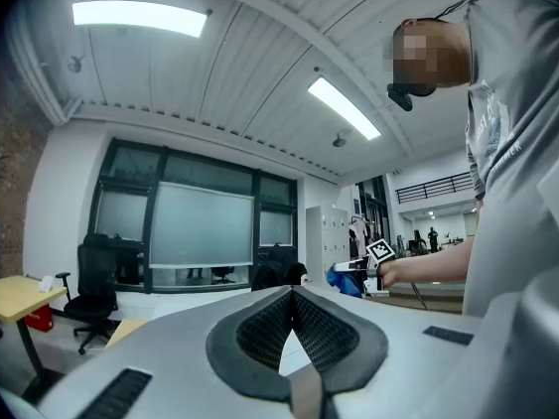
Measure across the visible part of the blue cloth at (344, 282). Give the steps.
Real size ≈ 12.7 cm
Opposite edges: (327, 271), (361, 293)
Size in pixels = √((361 - 327)² + (293 - 271)²) = 40 px
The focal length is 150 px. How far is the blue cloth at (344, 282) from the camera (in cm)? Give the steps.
Distance from the camera = focal length · real size / size in pixels = 150 · 12.7 / 40 = 47.6 cm
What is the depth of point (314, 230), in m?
3.014
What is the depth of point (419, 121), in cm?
187.6
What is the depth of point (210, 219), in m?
2.473
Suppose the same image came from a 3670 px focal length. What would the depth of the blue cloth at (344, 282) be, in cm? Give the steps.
Distance from the camera = focal length · real size / size in pixels = 3670 · 12.7 / 40 = 1165.2 cm
